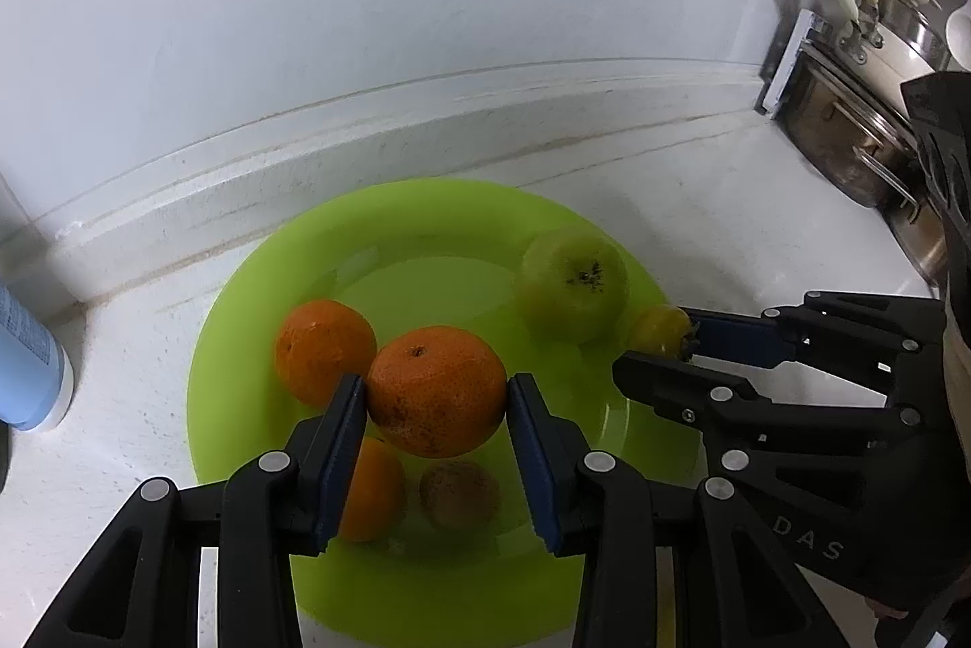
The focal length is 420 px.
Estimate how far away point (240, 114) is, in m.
0.184
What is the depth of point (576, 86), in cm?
26.1
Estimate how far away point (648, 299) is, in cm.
18.4
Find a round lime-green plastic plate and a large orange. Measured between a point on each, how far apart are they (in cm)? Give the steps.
Round lime-green plastic plate: pixel (415, 253), depth ≈ 21.0 cm
Large orange: pixel (434, 385), depth ≈ 10.7 cm
Difference in the image plane ≈ 4.2 cm
Depth difference = 21.0 − 10.7 = 10.3 cm
Straight-line distance = √(difference in the image plane² + depth difference²) = √(4.2² + 10.3²) = 11.1 cm
